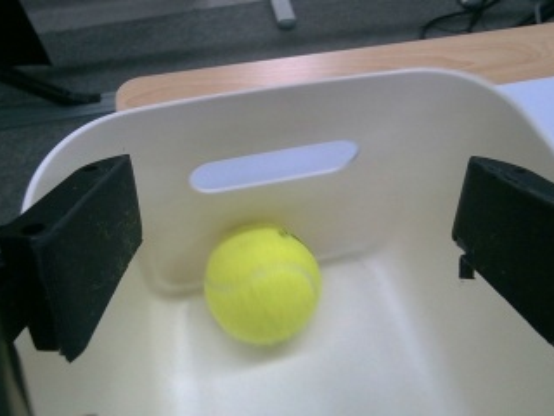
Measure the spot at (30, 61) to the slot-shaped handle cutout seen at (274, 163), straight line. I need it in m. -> 1.186 metres
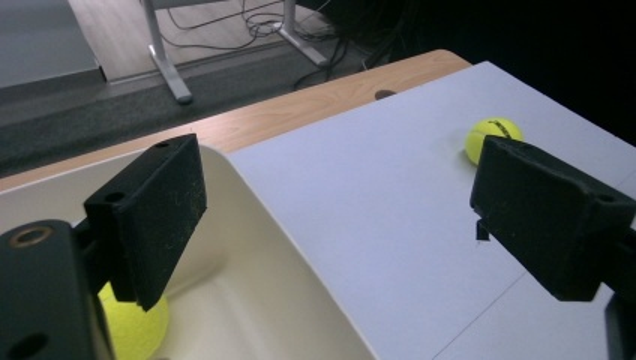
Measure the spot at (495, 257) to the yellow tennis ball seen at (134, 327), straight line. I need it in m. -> 0.336 metres
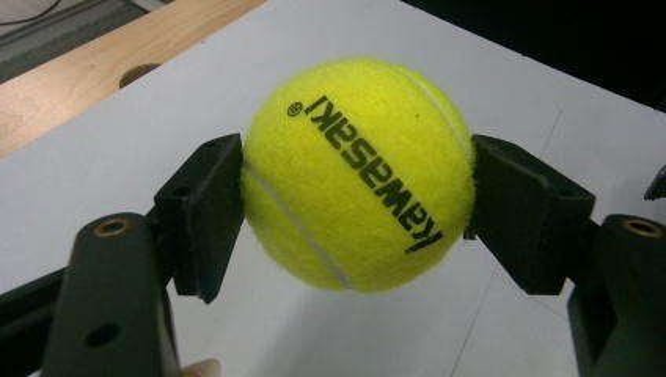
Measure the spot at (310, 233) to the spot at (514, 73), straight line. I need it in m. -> 0.330 metres
